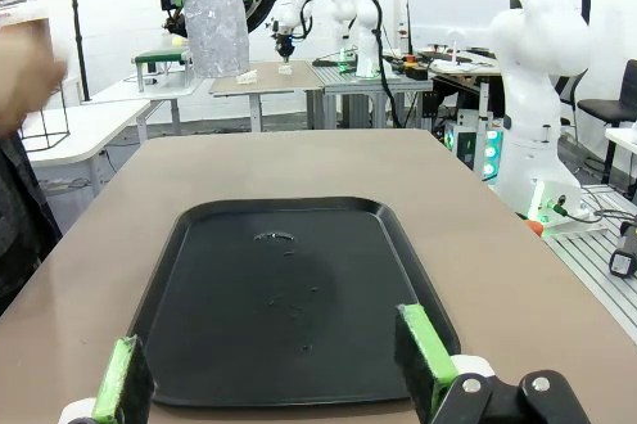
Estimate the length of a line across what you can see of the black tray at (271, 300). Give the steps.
Actual size ≈ 26.7 cm
Opposite edges: (139, 307), (437, 297)
Size in pixels = √((437 − 139)² + (307 − 297)²) = 298 px
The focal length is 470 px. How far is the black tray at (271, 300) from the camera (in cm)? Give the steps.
Distance from the camera = focal length × actual size / size in pixels = 470 × 26.7 / 298 = 42.1 cm
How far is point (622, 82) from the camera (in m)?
2.158
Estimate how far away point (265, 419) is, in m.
0.294
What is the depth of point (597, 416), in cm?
24.3
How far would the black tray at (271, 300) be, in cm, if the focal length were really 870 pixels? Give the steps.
Distance from the camera = focal length × actual size / size in pixels = 870 × 26.7 / 298 = 77.9 cm
